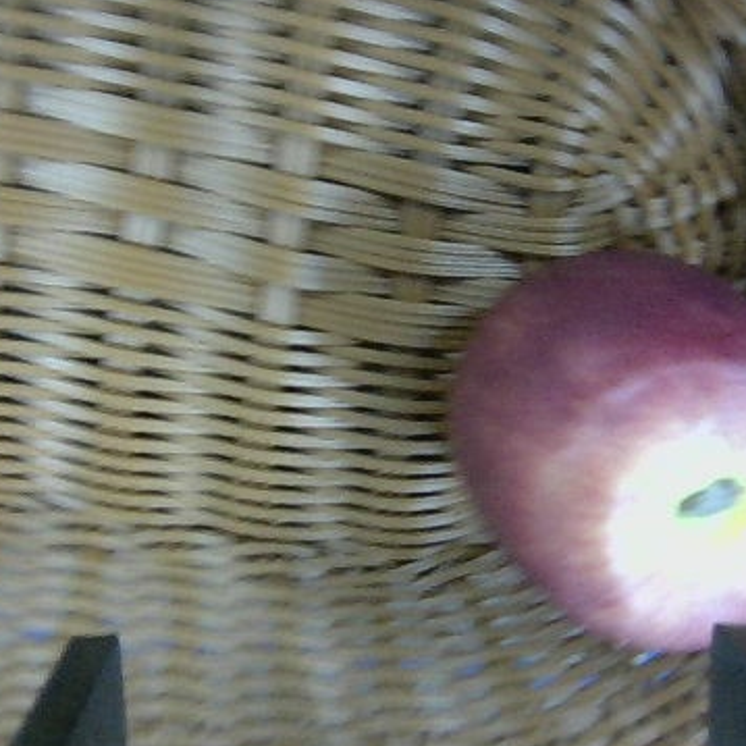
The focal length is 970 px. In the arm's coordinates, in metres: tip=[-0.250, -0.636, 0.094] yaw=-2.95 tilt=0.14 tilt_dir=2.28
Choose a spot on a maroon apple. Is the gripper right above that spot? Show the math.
Maroon apple: at (663, 458)
Spot straight below the gripper: (362, 454)
Error right in the image ≈ 0.048 m
Error up in the image ≈ 0.025 m
Image right, in the arm's axes = (cos(yaw), sin(yaw)) = (cos(-2.95), sin(-2.95)) = (-0.982, -0.190)
Image up, in the arm's axes = (-sin(yaw), cos(yaw)) = (0.190, -0.982)
Move = error right × image right + error up × image up = 0.048 × (-0.982, -0.190) + 0.025 × (0.190, -0.982) = (-0.042, -0.034) m
Goal = tip + move = (-0.250, -0.636) + (-0.042, -0.034) = (-0.292, -0.670) m
Length of the move = √((-0.042)² + (-0.034)²) = 0.054 m
Lined up (within 0.02 m)? 0.054 ≥ 0.02, so no
